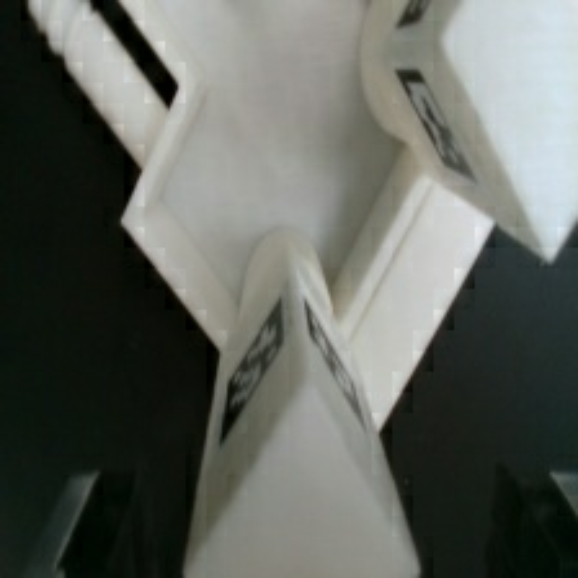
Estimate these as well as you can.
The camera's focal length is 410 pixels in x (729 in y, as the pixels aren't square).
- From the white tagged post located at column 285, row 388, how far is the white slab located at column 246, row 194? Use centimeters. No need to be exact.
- I get 8 centimeters.
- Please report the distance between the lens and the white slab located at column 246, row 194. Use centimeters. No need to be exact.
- Looks like 15 centimeters.
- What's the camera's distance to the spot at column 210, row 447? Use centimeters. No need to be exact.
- Roughly 9 centimeters.
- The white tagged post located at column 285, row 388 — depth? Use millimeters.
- The camera is 75 millimeters from the white tagged post located at column 285, row 388.
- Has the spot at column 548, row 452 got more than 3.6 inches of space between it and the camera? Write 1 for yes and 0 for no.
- 1
